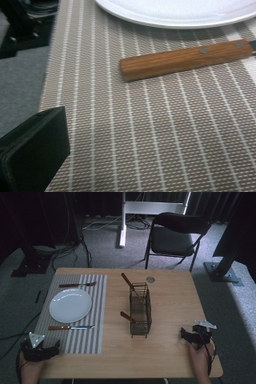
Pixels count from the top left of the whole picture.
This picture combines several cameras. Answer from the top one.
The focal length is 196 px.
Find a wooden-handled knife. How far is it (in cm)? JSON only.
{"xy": [189, 57], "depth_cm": 14.1}
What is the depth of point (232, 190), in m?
0.100
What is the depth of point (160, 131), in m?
0.122
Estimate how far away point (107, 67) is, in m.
0.156
